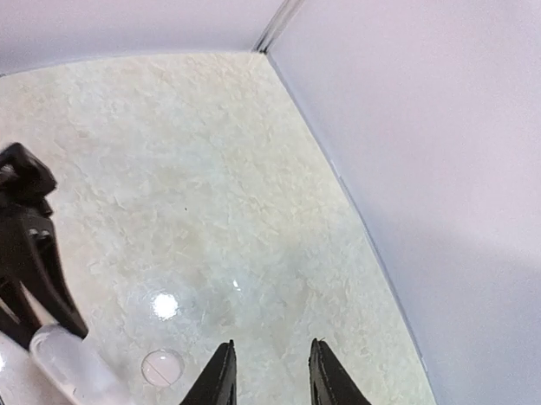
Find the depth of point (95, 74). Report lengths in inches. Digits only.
17.8

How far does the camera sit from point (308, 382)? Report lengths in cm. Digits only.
42.0

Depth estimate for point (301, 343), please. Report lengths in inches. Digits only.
17.5

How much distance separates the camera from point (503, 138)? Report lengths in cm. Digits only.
36.4

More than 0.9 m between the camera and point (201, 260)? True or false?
False

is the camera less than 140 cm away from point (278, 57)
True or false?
True

